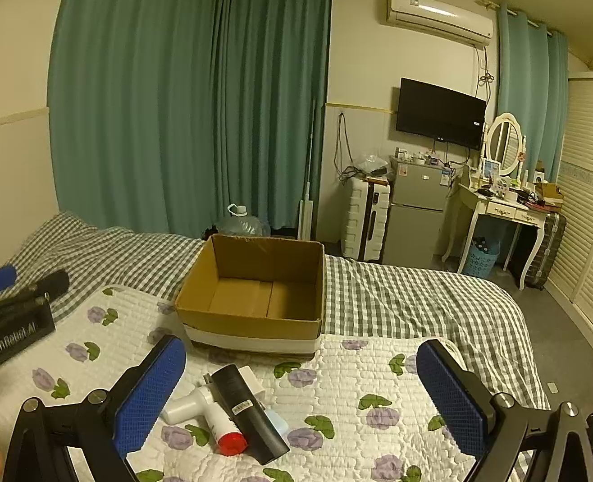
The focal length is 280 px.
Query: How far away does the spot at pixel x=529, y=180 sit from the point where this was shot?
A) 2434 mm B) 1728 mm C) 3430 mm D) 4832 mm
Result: B) 1728 mm
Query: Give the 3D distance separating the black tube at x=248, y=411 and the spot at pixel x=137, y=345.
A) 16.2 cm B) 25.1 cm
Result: B) 25.1 cm
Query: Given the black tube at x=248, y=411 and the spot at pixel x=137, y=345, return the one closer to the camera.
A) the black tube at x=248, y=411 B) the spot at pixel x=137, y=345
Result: A) the black tube at x=248, y=411
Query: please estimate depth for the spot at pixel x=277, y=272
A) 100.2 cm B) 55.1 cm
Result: B) 55.1 cm
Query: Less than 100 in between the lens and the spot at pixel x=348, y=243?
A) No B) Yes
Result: B) Yes
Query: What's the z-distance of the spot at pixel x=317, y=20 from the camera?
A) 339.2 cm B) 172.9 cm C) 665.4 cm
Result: B) 172.9 cm
